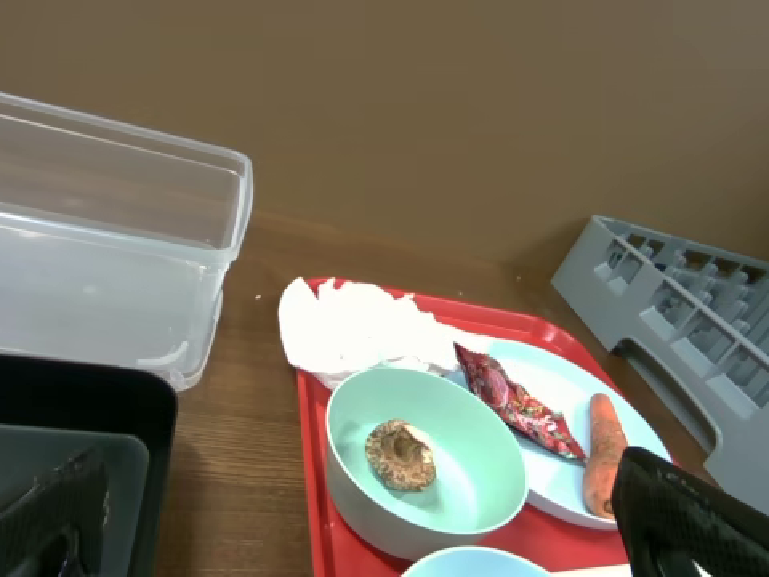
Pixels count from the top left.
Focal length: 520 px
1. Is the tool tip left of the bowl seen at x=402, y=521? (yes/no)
Yes.
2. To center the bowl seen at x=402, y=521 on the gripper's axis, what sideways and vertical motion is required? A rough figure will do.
Right by 0.02 metres and down by 0.14 metres.
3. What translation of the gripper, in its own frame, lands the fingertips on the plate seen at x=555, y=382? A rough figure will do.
Right by 0.17 metres, down by 0.21 metres and forward by 0.31 metres.
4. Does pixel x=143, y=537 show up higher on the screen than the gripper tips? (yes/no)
No.
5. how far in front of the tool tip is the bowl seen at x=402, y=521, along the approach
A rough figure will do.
~0.11 metres.
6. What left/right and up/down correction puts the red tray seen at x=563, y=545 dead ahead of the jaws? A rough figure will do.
Right by 0.12 metres and down by 0.21 metres.
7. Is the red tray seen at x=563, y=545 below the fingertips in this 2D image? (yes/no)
Yes.
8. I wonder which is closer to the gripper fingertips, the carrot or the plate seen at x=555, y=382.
The carrot.
